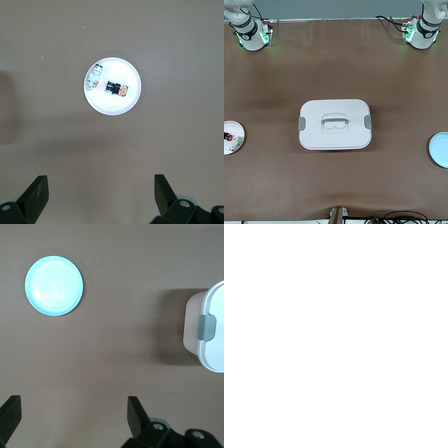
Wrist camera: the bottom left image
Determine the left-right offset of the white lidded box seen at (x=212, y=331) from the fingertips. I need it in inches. right: 12.9 in
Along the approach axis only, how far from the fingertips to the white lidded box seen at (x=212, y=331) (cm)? 28.9 cm
